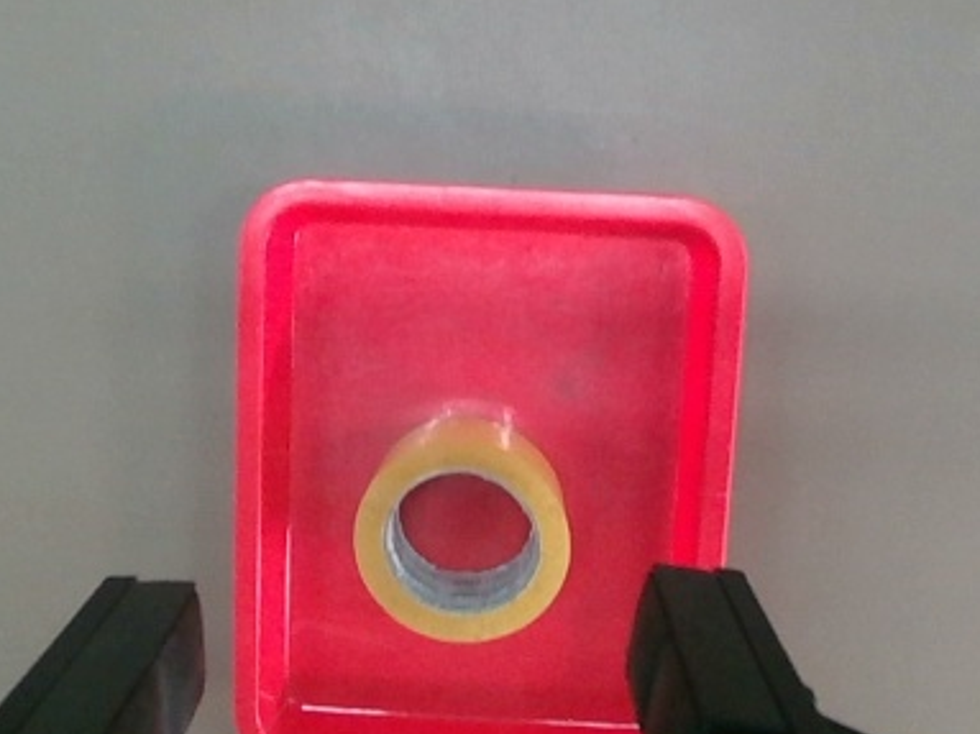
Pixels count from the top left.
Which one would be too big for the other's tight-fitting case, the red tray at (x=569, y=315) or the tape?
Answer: The red tray.
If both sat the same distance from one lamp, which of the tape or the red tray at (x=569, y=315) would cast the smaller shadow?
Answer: The tape.
